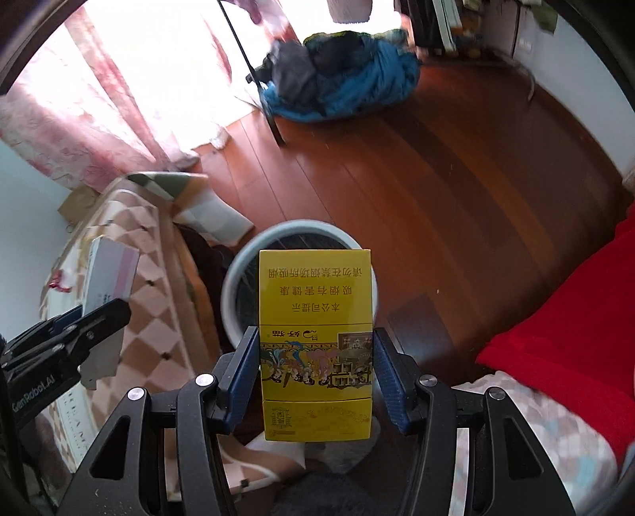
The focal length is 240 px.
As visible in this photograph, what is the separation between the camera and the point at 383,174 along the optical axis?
0.712 m

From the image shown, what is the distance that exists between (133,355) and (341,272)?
0.296 meters

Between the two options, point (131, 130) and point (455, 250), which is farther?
point (131, 130)

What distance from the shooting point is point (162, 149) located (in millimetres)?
810

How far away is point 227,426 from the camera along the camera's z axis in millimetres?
63

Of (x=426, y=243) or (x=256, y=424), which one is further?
(x=426, y=243)

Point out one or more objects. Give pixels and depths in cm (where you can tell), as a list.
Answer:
- pale box (109,278)
- yellow cigarette carton (316,341): 11.3 cm
- red cloth (556,337)

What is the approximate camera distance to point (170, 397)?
68 mm

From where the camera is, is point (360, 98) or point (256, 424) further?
point (360, 98)

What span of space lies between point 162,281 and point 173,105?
815 mm

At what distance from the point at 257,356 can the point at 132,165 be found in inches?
43.85

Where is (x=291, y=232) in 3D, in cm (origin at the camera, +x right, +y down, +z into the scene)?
(-4.0, -6.4, 41.6)

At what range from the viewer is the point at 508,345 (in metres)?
0.345

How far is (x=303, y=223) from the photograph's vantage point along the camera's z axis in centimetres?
40.1

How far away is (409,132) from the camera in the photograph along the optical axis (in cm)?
73.9

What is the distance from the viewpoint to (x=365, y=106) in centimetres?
73.2

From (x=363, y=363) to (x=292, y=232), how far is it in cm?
32.7

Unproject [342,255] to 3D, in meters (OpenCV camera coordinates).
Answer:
(0.013, -0.007, 0.119)
